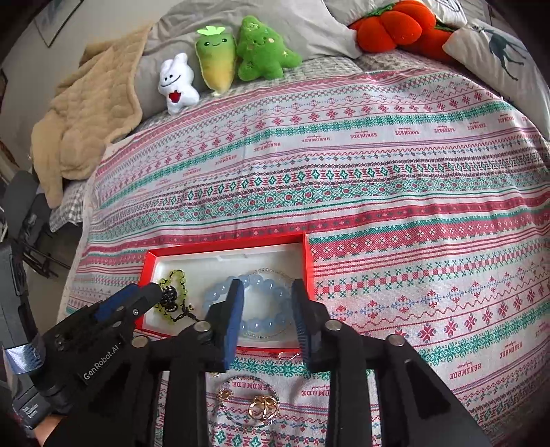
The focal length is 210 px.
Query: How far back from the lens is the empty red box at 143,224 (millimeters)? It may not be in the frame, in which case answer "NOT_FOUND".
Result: NOT_FOUND
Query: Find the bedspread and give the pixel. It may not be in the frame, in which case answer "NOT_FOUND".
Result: 378,172
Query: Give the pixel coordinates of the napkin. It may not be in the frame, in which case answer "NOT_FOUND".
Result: NOT_FOUND
